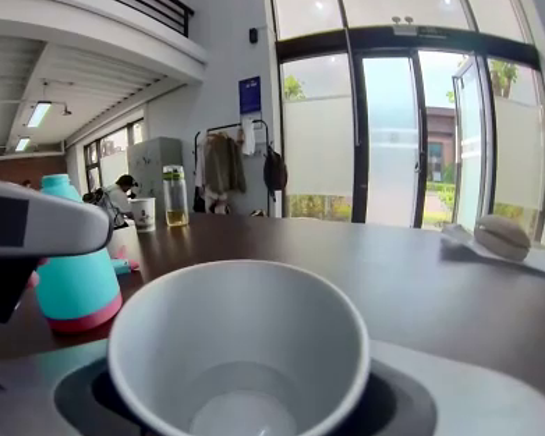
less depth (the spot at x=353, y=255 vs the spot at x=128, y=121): spot at x=353, y=255
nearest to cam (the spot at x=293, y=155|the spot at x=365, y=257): spot at x=365, y=257
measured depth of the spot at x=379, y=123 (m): 2.21
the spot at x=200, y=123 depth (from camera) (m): 2.71
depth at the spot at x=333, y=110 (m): 2.38
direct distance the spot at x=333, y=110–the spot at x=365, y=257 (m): 2.52
